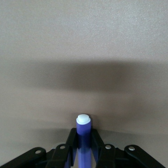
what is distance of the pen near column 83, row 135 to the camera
approximately 14.3 cm
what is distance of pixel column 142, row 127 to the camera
approximately 14.1 cm
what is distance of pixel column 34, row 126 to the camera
approximately 16.3 cm
